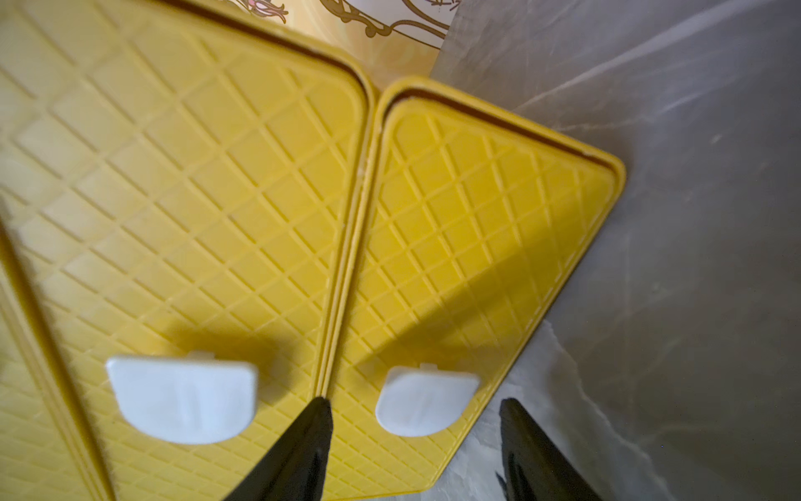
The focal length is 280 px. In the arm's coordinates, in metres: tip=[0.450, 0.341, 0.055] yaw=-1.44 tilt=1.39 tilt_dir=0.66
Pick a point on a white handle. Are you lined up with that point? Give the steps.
White handle: pixel (426, 399)
Spot straight below the gripper: (409, 412)
Gap right in the picture: about 0.003 m
Gap up in the picture: about 0.004 m
Picture right, in the arm's axes = (cos(yaw), sin(yaw)) = (cos(-1.44), sin(-1.44)) = (0.130, -0.991)
Picture up, in the arm's axes = (-sin(yaw), cos(yaw)) = (0.991, 0.130)
Move = gap right * picture right + gap up * picture up = 0.003 * (0.130, -0.991) + 0.004 * (0.991, 0.130) = (0.004, -0.002) m
New position = tip + move = (0.450, 0.341) + (0.004, -0.002) = (0.454, 0.339) m
Length of the move = sqrt(0.004^2 + (-0.002)^2) = 0.004 m
Lined up (within 0.02 m)? 0.004 < 0.02, so yes
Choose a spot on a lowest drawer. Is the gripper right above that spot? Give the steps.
Lowest drawer: pixel (476, 218)
Spot straight below the gripper: (409, 412)
Gap right in the picture: about 0.051 m
Gap up in the picture: about 0.040 m
Picture right, in the arm's axes = (cos(yaw), sin(yaw)) = (cos(-1.44), sin(-1.44)) = (0.130, -0.991)
Picture up, in the arm's axes = (-sin(yaw), cos(yaw)) = (0.991, 0.130)
Move = gap right * picture right + gap up * picture up = 0.051 * (0.130, -0.991) + 0.040 * (0.991, 0.130) = (0.046, -0.045) m
New position = tip + move = (0.450, 0.341) + (0.046, -0.045) = (0.496, 0.296) m
Length of the move = sqrt(0.046^2 + (-0.045)^2) = 0.064 m
Lined up (within 0.02 m)? 0.064 >= 0.02, so no
